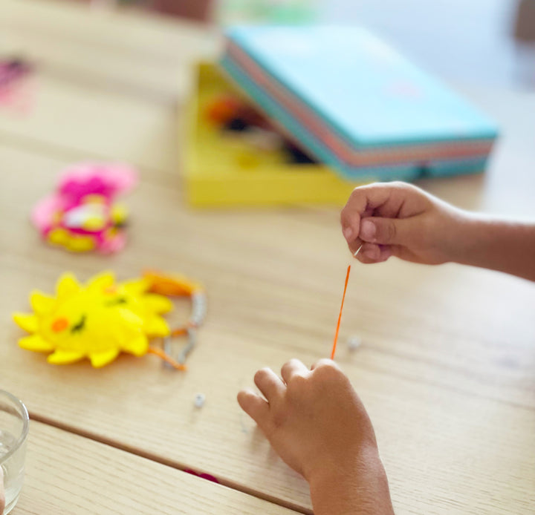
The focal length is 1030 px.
Camera distance of the yellow box? [centimetres]
86.6
How much farther off is pixel <41, 136> than pixel <287, 315>? [centimetres]
18.4
Which is the far one, pixel <5, 82> or the yellow felt craft seen at <93, 320>?
pixel <5, 82>
